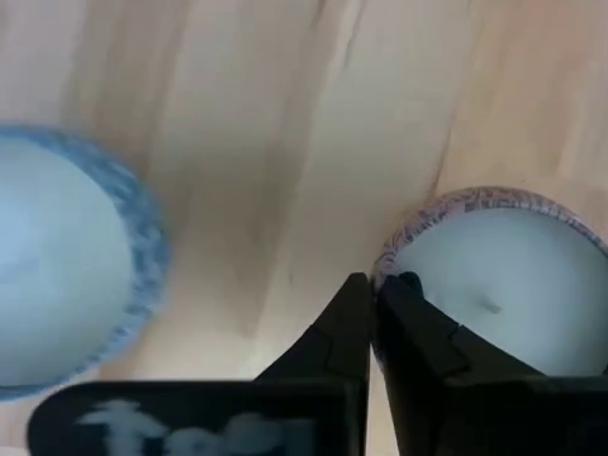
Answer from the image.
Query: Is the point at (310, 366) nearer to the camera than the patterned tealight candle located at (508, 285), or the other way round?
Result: The point at (310, 366).
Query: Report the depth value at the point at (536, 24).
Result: 0.136m.
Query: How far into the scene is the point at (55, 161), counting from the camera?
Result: 0.093m.
